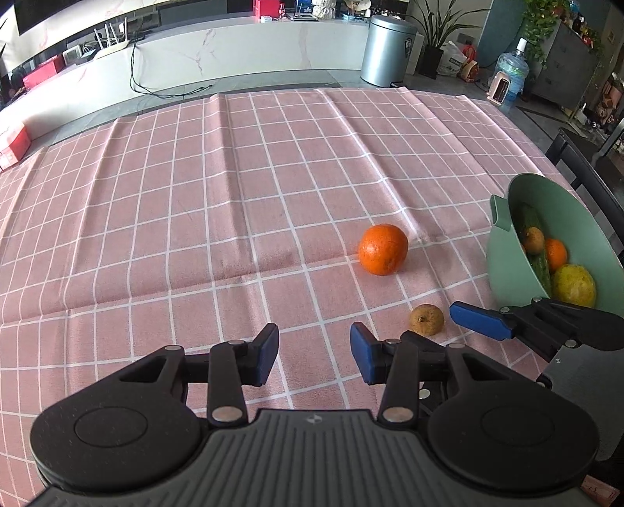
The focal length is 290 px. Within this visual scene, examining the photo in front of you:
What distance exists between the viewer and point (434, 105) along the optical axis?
454 millimetres

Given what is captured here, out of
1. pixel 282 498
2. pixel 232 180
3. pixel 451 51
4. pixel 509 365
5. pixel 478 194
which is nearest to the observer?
pixel 282 498

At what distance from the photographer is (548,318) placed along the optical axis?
137 mm

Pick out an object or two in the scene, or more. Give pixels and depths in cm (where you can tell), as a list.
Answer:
- green bowl [503, 257]: 20.2 cm
- dark chair [585, 168]
- small brown fruit [426, 320]: 20.6 cm
- orange [383, 250]: 21.9 cm

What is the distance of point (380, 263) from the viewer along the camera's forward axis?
8.77 inches

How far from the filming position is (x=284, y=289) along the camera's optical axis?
0.764 feet

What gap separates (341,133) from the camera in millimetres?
360

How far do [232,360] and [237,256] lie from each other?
16.3 cm

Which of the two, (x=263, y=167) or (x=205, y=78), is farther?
(x=205, y=78)

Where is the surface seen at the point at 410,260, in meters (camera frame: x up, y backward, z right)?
(0.000, -0.258, 0.089)

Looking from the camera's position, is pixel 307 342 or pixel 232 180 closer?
pixel 307 342

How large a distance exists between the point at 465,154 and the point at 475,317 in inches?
11.96

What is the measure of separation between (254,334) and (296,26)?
5.152 ft

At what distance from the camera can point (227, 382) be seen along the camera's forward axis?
0.244 feet

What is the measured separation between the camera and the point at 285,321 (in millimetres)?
218

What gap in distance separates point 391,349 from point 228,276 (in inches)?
6.57

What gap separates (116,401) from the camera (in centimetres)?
5.4

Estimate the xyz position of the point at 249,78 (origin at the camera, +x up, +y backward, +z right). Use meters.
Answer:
(0.953, -1.282, -0.337)
